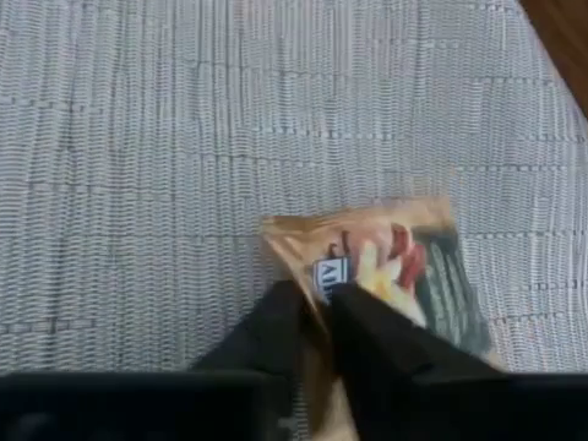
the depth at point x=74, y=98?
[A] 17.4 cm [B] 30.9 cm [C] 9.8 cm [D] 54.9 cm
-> C
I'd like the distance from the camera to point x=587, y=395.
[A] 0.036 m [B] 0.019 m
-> A
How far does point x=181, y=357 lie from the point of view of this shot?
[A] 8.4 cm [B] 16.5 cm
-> A
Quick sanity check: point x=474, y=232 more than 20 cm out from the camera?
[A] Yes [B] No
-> B
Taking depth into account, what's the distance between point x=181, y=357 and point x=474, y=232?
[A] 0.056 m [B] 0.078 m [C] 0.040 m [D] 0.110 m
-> D
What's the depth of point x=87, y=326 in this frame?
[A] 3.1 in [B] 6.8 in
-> A
